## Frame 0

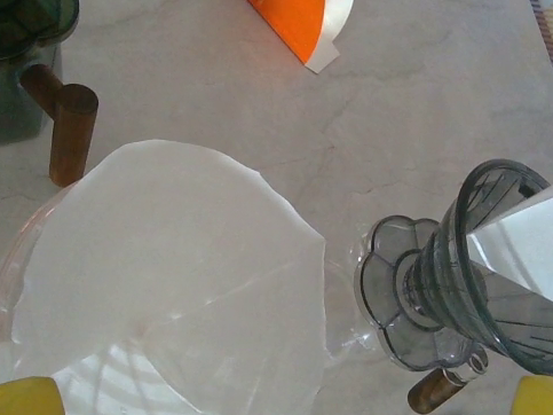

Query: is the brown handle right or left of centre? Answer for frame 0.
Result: Right
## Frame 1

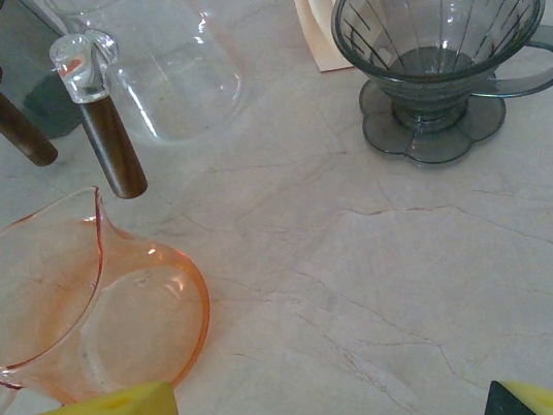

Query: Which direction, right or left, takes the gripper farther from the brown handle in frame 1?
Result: Right
